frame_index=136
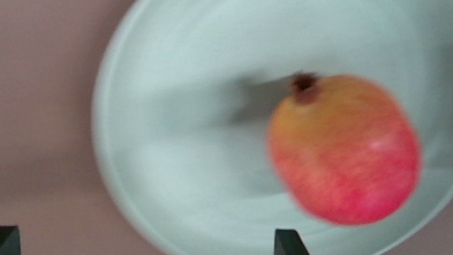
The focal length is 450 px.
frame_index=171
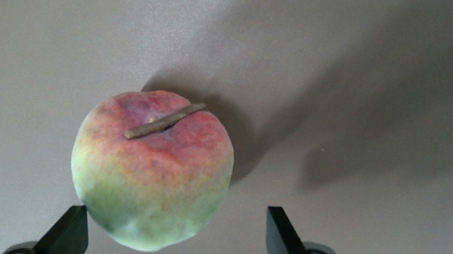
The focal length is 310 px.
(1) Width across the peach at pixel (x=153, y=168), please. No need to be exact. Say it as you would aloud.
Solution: Eight centimetres.
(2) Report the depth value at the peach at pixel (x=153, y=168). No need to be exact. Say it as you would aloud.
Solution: Thirteen centimetres.
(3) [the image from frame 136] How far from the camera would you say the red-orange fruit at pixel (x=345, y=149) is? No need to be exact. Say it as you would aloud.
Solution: Twenty-one centimetres.
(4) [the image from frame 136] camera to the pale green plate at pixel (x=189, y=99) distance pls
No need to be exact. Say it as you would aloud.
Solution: Twenty-six centimetres.
